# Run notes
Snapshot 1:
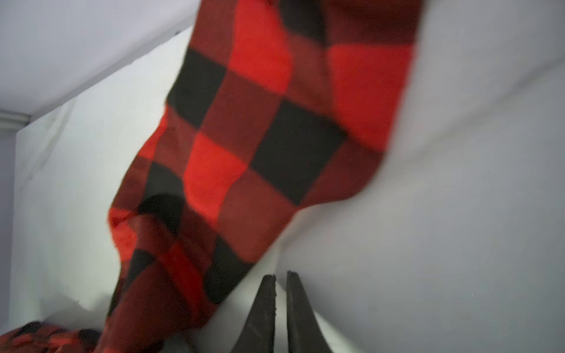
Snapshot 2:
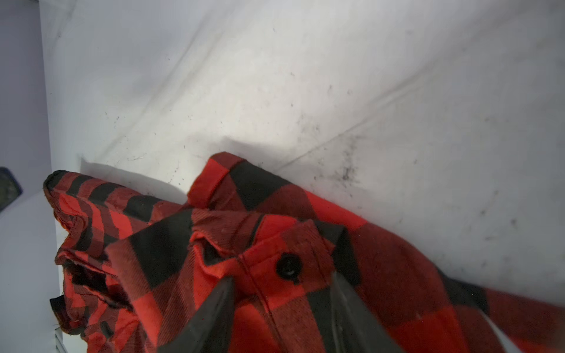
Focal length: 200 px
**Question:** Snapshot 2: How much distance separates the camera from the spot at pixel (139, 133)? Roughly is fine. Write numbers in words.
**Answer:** twenty-two centimetres

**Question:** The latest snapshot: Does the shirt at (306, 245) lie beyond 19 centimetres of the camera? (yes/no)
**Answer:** no

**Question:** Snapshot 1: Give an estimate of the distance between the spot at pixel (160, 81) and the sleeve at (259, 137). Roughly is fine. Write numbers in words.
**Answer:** twelve centimetres

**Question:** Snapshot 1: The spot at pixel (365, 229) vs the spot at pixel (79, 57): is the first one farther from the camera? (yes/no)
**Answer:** no

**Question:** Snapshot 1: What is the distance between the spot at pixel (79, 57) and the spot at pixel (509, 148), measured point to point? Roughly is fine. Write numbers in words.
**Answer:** thirty-seven centimetres

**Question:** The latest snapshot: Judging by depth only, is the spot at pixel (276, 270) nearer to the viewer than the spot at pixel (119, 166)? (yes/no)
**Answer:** yes

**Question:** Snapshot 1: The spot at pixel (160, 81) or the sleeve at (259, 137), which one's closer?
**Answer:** the sleeve at (259, 137)

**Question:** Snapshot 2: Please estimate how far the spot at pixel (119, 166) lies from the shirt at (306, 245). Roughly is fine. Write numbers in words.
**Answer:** twenty-seven centimetres

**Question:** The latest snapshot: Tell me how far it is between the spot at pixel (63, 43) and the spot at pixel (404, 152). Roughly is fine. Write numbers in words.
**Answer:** fifty-two centimetres

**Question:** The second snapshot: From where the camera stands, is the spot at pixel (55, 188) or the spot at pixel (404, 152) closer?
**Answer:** the spot at pixel (404, 152)

